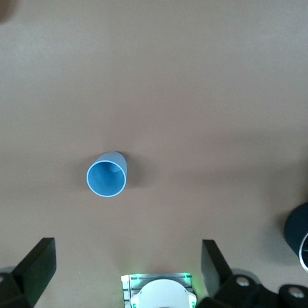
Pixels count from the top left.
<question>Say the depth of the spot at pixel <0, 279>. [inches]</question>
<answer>4.1 in</answer>
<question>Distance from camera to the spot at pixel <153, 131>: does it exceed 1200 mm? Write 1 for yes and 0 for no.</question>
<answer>0</answer>
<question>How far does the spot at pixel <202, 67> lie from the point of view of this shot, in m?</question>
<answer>0.531 m</answer>
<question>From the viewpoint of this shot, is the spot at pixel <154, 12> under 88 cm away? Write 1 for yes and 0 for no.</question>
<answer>1</answer>
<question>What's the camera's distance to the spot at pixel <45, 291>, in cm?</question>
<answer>70.5 cm</answer>
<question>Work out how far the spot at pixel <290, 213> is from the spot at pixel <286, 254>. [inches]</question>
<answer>5.0 in</answer>
